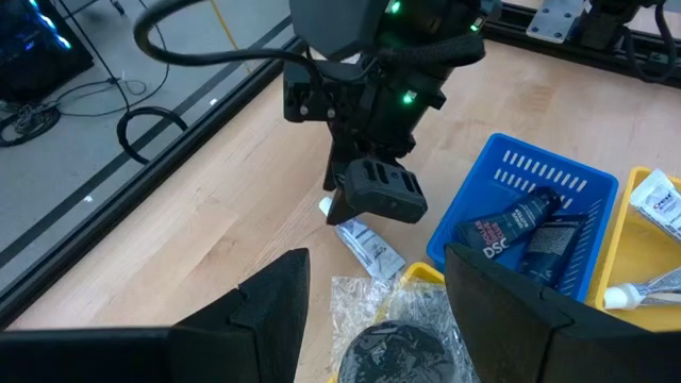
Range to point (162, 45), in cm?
roughly 210.8 centimetres
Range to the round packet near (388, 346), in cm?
roughly 21.5 centimetres
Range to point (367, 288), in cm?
roughly 23.1 centimetres
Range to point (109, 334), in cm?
roughly 3.6 centimetres
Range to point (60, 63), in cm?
roughly 189.7 centimetres
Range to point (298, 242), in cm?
roughly 34.9 centimetres
